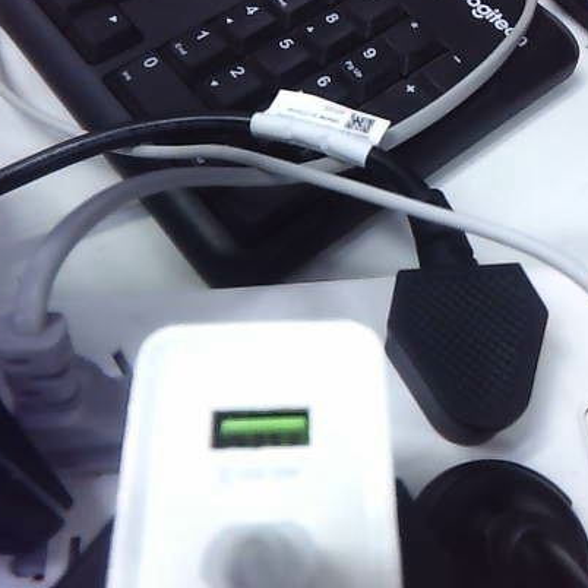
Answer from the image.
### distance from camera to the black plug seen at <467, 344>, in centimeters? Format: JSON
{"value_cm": 13.9}

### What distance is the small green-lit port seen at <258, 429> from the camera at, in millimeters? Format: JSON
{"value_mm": 82}

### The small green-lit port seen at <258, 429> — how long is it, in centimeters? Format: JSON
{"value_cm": 1.2}

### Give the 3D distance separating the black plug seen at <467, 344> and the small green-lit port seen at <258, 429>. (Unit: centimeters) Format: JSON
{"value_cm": 6.8}

